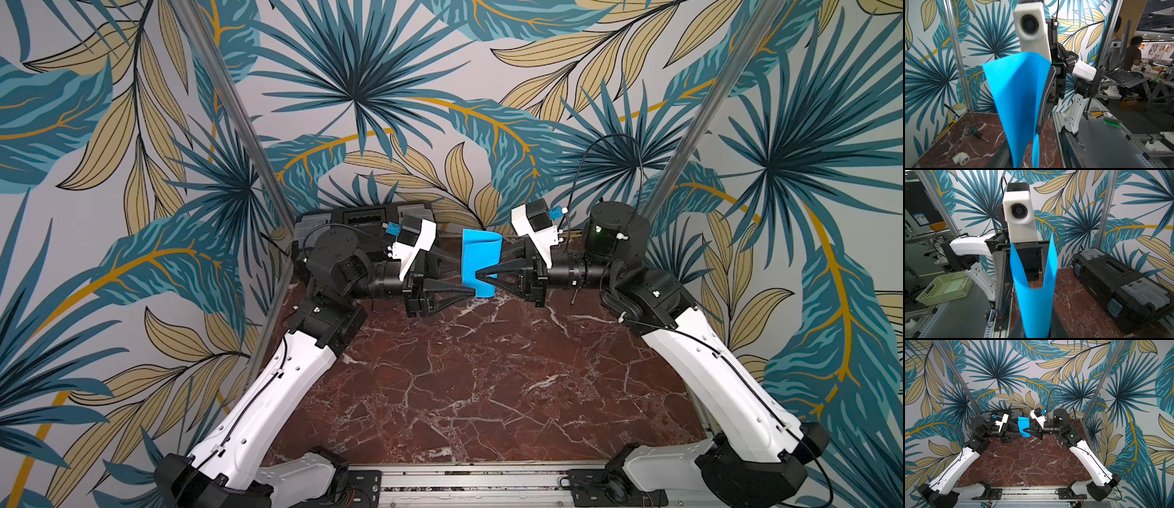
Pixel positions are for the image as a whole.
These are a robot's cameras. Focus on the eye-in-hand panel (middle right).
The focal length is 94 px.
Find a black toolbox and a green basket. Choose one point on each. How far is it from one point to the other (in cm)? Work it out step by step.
Black toolbox: at (1115, 283), depth ≈ 41.9 cm
Green basket: at (944, 286), depth ≈ 78.9 cm
Gap in the image plane ≈ 113.8 cm
Depth gap = 78.9 − 41.9 = 37.0 cm
Straight-line distance = √(gap in the image plane² + depth gap²) = √(113.8² + 37.0²) = 119.7 cm
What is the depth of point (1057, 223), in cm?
66.9
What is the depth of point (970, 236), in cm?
34.2
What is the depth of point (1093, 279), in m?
0.505
